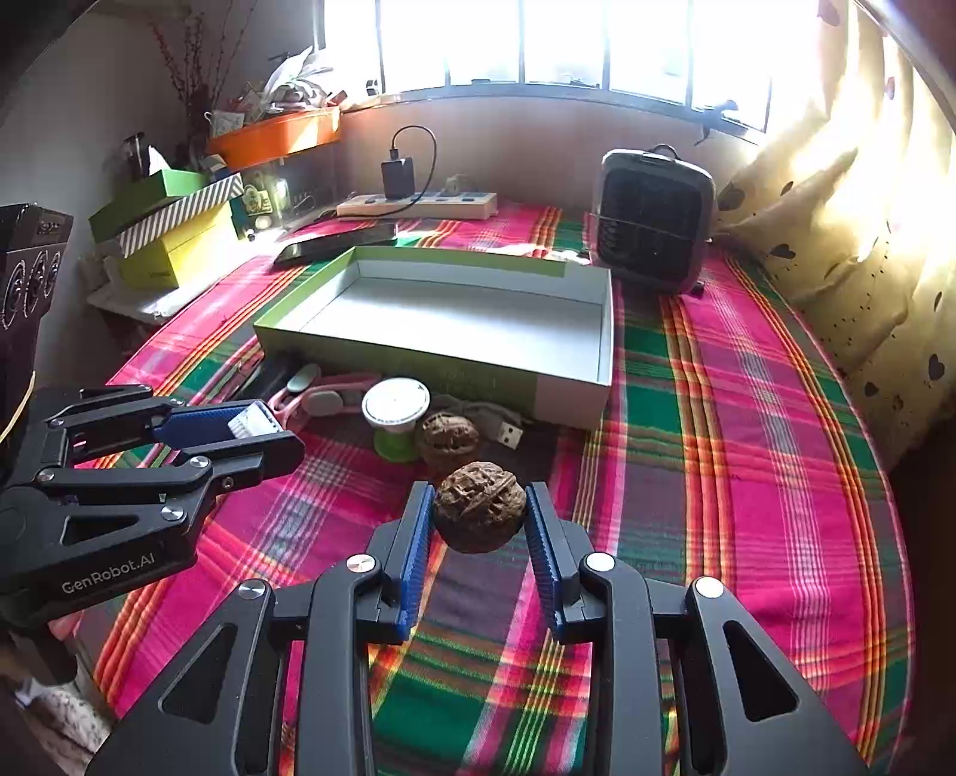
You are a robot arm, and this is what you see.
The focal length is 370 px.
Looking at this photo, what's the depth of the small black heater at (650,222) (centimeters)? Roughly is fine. 28cm.
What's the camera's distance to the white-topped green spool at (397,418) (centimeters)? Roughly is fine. 17cm.
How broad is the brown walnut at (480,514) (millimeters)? 29mm.
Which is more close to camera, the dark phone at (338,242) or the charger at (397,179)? The dark phone.
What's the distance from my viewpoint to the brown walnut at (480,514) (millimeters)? 105mm.
